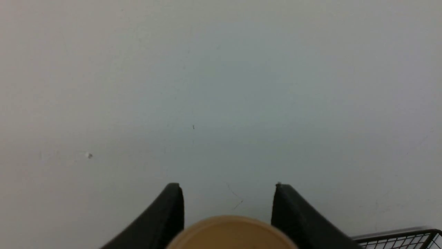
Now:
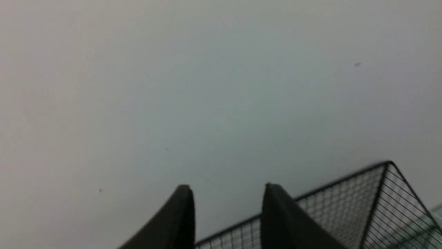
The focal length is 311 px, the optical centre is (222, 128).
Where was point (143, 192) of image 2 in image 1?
[147, 180]
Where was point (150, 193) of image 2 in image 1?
[155, 185]
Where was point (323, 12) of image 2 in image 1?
out of view
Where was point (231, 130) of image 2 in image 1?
[280, 137]
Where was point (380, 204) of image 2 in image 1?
out of view
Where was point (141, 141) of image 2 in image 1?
[169, 113]
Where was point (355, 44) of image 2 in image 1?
out of view
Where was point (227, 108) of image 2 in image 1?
[287, 106]
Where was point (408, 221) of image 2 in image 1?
out of view
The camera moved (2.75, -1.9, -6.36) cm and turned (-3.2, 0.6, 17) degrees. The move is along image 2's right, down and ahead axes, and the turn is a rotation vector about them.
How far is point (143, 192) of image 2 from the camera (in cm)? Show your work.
In image 1: (147, 180)
Lens distortion: small
Without the rotation = (147, 180) rotated by (3.2, -0.6, -17) degrees = (160, 183)
Parallax in x = 160 - 143 = 17 px
Pixels from centre = 160 - 222 = -62 px
Depth = (focal length * move right - pixels from centre * move ahead) / parallax = (311 * 2.75 - (-62) * (-6.36)) / 17 = (855.25 - 394.32) / 17 = 460.93 / 17 = 27.1 cm
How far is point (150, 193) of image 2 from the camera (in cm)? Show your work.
In image 1: (155, 185)
Lens distortion: small
Without the rotation = (155, 185) rotated by (3.2, -0.6, -17) degrees = (169, 185)
Parallax in x = 169 - 150 = 19 px
Pixels from centre = 169 - 222 = -53 px
Depth = (focal length * move right - pixels from centre * move ahead) / parallax = (311 * 2.75 - (-53) * (-6.36)) / 19 = (855.25 - 337.08) / 19 = 518.17 / 19 = 27.3 cm
